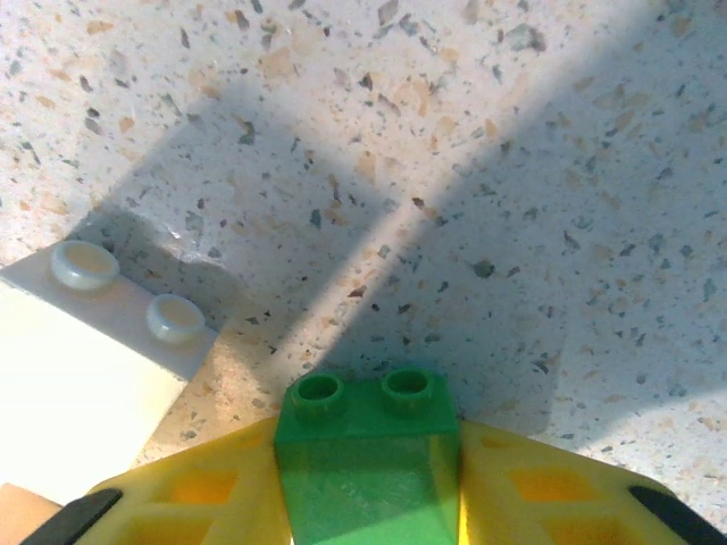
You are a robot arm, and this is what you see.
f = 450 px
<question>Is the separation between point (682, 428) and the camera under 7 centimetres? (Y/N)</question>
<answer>N</answer>
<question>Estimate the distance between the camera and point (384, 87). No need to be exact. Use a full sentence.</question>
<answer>In this image, the depth of point (384, 87) is roughly 7 centimetres.</answer>
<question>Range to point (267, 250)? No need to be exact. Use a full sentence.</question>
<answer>Along the camera's viewing axis, point (267, 250) is 8 centimetres out.</answer>
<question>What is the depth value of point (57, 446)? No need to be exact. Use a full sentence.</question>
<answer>The picture puts point (57, 446) at a depth of 7 centimetres.</answer>
